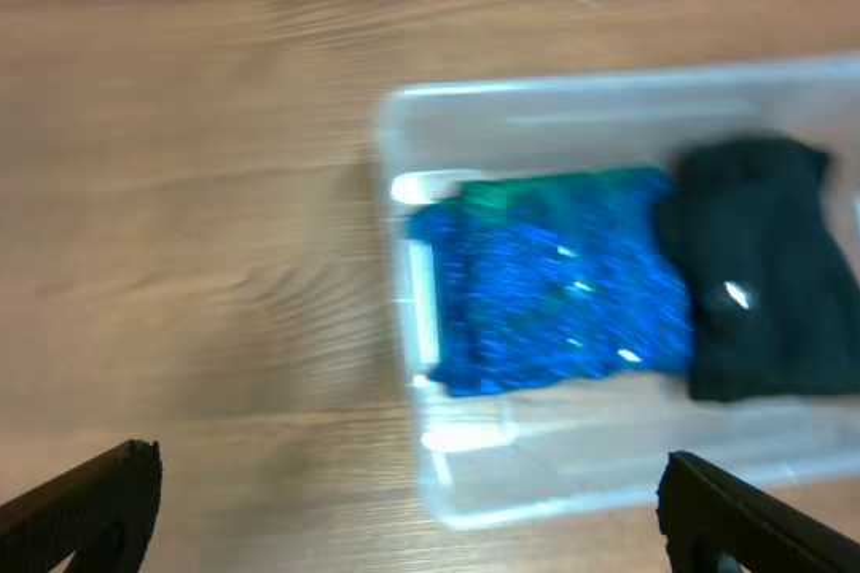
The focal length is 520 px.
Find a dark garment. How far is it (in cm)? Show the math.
Position in the image: (789, 331)
Edges: (739, 138), (792, 394)
Apparent size = sqrt((792 - 739)^2 + (394 - 138)^2) = 261 px
Actual size: about 20.9 cm
Distance = focal length * actual size / apparent size = 520 * 20.9 / 261 = 41.6 cm
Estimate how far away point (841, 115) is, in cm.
41.8
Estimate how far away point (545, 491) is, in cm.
36.7
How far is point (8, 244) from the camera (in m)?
0.432
